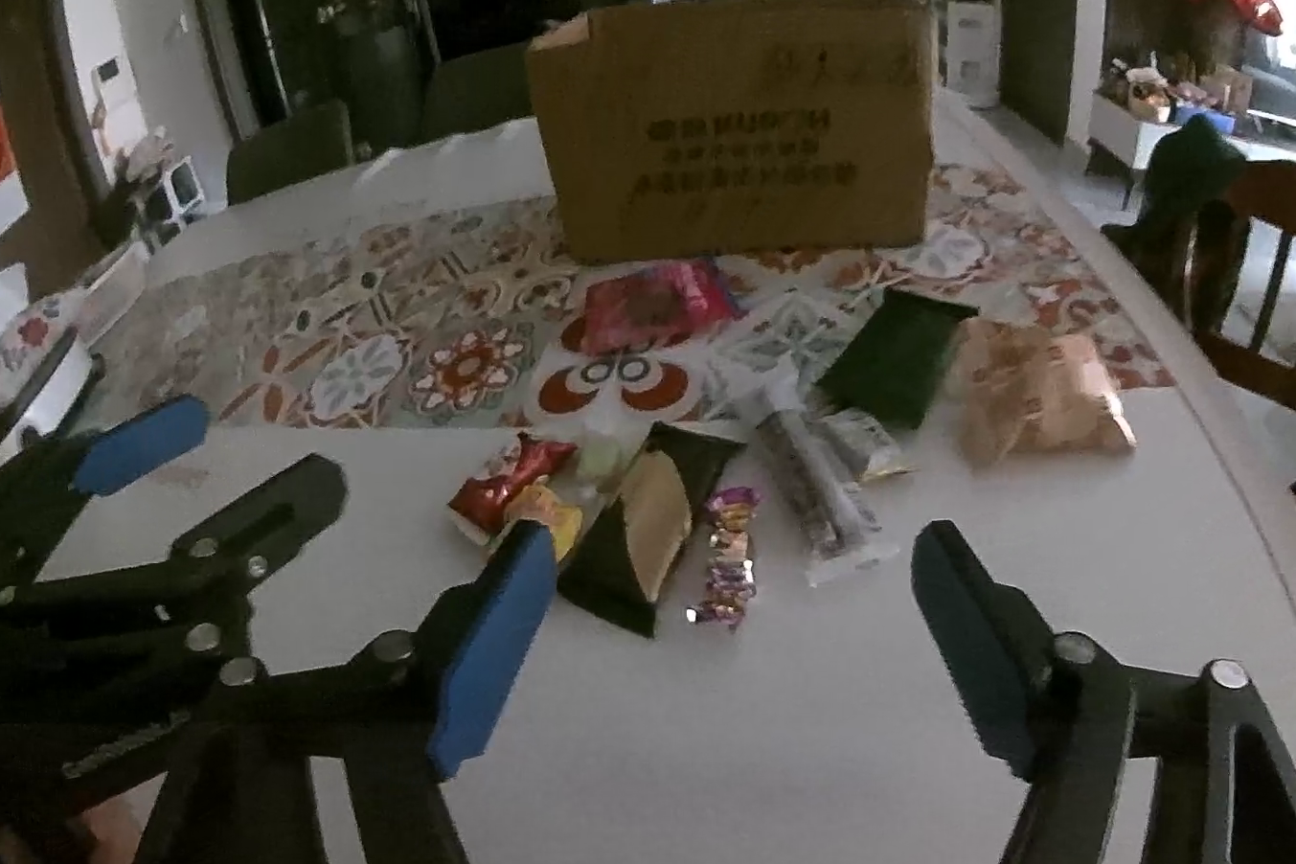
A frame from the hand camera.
**Question:** If the wrist camera were rolled a half turn about its viewing axis before the shot, which side of the red packet at (x=504, y=476) would the dark green packet at (x=898, y=357) appear on, left or right?
**Answer:** left

**Question:** To focus on the pink packet at (x=652, y=303) instead of the purple candy at (x=725, y=552), should a photographer set the lens nearer or farther?
**Answer:** farther

**Question:** Which direction, right or left, should a viewer glance to move from the pink packet at (x=652, y=303) over to the dark green packet at (x=898, y=357) in this picture?
**Answer:** right

**Question:** Would it be correct to say the pink packet at (x=652, y=303) sits farther from the lens than the purple candy at (x=725, y=552)?
**Answer:** yes

